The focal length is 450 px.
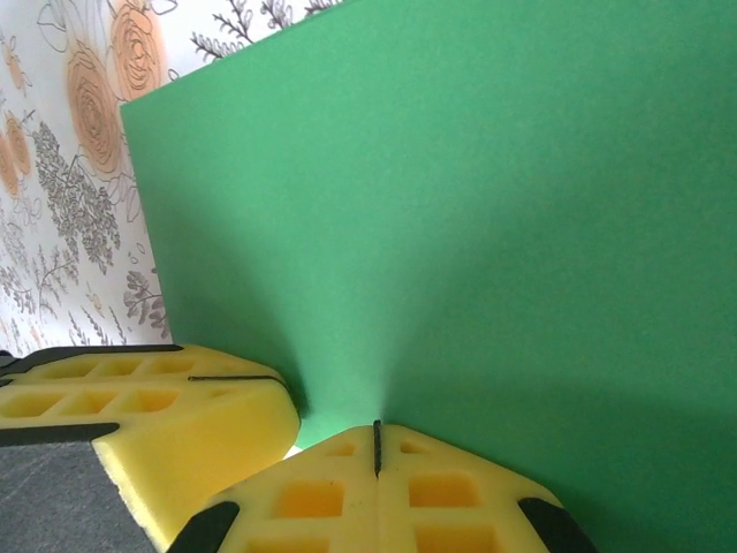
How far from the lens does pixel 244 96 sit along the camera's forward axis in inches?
3.72

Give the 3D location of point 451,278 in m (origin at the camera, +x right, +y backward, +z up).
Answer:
(0.013, -0.073, 0.000)

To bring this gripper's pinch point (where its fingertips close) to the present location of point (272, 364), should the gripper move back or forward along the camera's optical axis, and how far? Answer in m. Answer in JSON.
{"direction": "forward", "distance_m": 0.023}

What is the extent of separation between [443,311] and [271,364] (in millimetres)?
59

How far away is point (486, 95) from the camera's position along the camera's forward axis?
6.1 centimetres

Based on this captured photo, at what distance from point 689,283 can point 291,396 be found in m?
0.09

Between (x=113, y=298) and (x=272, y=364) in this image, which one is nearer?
(x=272, y=364)

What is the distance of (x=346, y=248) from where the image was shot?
0.09 metres

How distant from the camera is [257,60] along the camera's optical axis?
0.09m

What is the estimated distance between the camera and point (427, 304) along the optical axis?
0.08 meters

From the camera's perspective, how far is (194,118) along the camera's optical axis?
109 mm

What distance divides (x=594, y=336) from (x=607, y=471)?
0.068 ft

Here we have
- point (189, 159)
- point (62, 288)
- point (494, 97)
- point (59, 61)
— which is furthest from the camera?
point (62, 288)

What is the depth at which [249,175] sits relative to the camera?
0.331 ft

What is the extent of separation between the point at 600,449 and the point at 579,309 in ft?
0.07

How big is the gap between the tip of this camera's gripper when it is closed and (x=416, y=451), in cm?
1.6

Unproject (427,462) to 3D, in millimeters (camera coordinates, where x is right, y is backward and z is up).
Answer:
(9, -73, -30)

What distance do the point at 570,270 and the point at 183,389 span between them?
0.08 m

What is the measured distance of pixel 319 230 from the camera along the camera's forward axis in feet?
0.30

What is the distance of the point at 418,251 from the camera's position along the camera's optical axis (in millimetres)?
76

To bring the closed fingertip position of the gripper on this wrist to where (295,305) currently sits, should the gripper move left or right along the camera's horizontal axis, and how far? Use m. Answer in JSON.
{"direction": "left", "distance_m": 0.019}

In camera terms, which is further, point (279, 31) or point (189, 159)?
point (189, 159)

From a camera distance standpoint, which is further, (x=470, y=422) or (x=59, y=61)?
(x=59, y=61)

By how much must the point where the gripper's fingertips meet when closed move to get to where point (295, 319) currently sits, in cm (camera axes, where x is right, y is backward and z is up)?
(-1.9, -1.1, 2.6)

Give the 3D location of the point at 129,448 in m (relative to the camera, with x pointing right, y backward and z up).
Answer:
(-0.043, -0.080, -0.031)

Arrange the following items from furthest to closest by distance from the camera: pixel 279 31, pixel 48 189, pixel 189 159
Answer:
pixel 48 189 → pixel 189 159 → pixel 279 31

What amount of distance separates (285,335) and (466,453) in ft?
0.17
